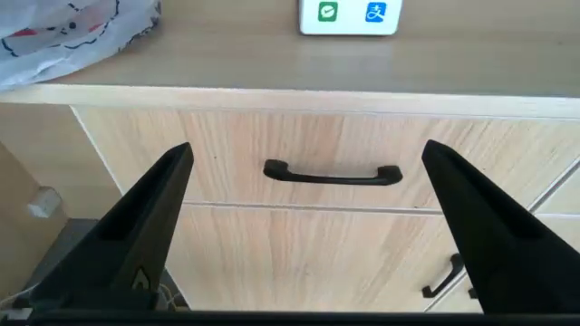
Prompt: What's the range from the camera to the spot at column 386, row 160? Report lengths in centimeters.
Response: approx. 27.1 centimeters

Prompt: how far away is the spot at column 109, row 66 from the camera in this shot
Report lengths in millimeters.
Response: approx. 233 millimeters

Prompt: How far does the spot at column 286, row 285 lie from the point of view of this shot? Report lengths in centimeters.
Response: approx. 46.8 centimeters

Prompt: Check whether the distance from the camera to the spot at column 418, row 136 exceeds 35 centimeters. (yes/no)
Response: no

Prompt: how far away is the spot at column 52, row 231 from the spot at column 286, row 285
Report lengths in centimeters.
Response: approx. 111.6 centimeters

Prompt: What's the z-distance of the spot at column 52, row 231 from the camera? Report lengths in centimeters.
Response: approx. 112.6 centimeters

